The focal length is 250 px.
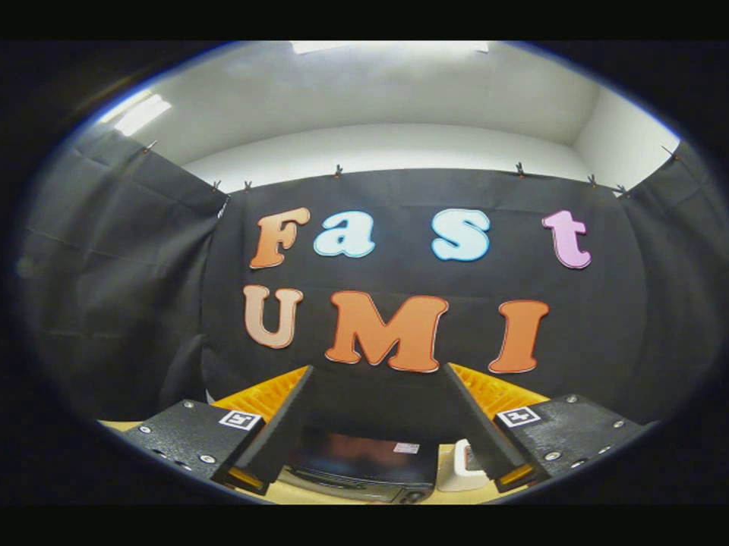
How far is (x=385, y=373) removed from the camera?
1.911ft

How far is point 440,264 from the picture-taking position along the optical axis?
1.931ft

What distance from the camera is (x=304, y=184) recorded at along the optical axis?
80.6 centimetres

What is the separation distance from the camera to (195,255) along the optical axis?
830 mm

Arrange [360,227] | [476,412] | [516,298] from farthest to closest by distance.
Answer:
1. [360,227]
2. [516,298]
3. [476,412]

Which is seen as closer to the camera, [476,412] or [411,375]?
[476,412]

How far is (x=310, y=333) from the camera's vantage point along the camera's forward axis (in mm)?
670

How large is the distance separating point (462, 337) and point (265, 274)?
0.651 m

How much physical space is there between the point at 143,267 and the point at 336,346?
30.44 inches

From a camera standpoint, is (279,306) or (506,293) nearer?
(506,293)

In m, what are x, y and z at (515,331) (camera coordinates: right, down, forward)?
(0.406, 0.144, 0.485)

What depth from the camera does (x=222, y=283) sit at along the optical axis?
82.8cm

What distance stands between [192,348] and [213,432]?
102.2 centimetres

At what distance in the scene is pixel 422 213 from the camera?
641 mm

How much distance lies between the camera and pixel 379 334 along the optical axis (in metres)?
0.605

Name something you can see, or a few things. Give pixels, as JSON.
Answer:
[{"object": "toaster oven", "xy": [362, 465]}, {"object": "dark cloth wall", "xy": [115, 304]}, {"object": "light wooden tabletop", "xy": [342, 497]}]

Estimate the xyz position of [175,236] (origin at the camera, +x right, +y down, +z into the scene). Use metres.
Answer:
(-0.762, -0.165, 0.700)

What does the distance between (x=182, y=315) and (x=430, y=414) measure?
101.4 centimetres
